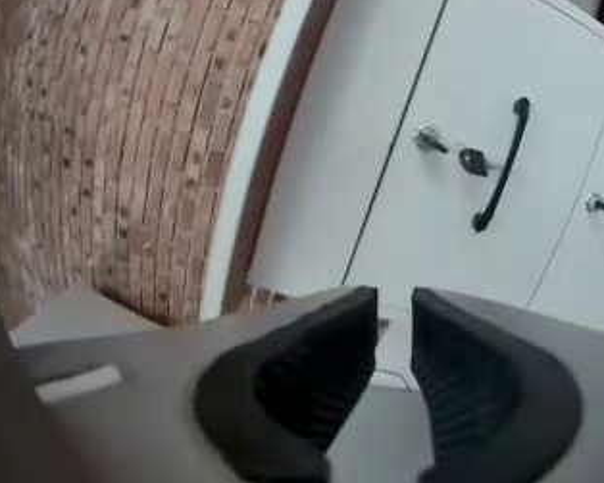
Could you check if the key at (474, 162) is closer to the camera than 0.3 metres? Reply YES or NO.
YES
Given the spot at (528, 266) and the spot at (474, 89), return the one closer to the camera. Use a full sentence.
Comparing the spot at (528, 266) and the spot at (474, 89), the smaller distance from the camera belongs to the spot at (474, 89).
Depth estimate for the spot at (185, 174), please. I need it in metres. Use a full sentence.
Measured from the camera, the spot at (185, 174) is 0.896 metres away.
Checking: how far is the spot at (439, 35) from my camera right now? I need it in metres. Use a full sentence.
The spot at (439, 35) sits 0.165 metres from the camera.
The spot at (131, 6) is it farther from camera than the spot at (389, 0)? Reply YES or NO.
YES
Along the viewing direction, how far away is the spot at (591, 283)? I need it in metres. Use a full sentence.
The range from the camera to the spot at (591, 283) is 0.235 metres.
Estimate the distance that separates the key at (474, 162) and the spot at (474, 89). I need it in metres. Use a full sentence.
The straight-line distance between the key at (474, 162) and the spot at (474, 89) is 0.061 metres.
